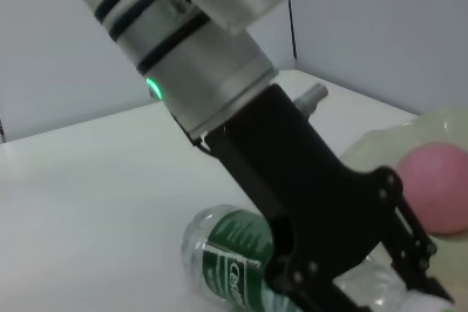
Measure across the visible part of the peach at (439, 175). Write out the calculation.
True size ~ 6.5 cm
Edge pixels: (427, 144), (462, 232)
Size in the image = sqrt((462 - 427)**2 + (232 - 144)**2) = 95 px
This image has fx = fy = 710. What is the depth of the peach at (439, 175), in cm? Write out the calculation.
Depth = focal length * true size / size in the image = 710 * 6.5 / 95 = 48.6 cm
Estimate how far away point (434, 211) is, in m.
0.489
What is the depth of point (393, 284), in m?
0.366
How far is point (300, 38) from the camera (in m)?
0.940
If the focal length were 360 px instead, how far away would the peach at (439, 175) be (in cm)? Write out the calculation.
Depth = focal length * true size / size in the image = 360 * 6.5 / 95 = 24.6 cm
